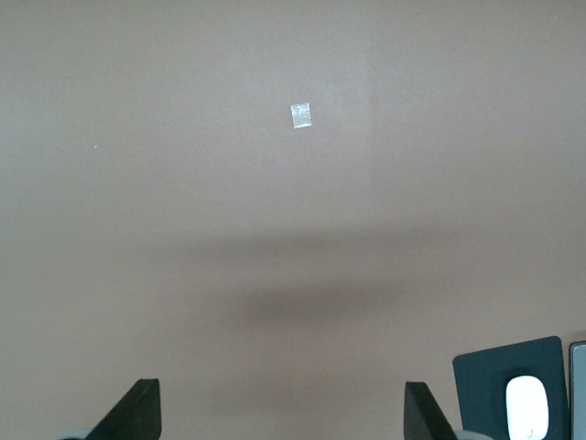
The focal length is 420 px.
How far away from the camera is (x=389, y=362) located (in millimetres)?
601

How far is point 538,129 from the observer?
0.540m

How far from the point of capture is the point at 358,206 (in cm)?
56.7

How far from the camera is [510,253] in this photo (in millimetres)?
568

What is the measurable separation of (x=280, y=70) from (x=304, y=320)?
1.131 feet

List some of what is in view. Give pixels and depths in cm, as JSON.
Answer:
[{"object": "mouse", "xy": [527, 409], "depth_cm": 58.9}]

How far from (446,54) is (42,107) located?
1.751 feet

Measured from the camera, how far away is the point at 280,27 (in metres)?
0.533

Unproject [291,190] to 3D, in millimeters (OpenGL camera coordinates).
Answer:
(-2, 40, -567)

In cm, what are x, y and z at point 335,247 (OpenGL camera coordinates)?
(5.9, -3.9, -57.7)

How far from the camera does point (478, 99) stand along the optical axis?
0.538 meters

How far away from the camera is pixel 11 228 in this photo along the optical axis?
0.591 metres

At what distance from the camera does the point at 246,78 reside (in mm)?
546

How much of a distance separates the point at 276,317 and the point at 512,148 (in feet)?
1.314

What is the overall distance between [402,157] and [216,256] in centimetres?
28.9

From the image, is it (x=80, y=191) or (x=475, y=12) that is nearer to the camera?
(x=475, y=12)

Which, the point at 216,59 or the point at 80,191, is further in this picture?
the point at 80,191
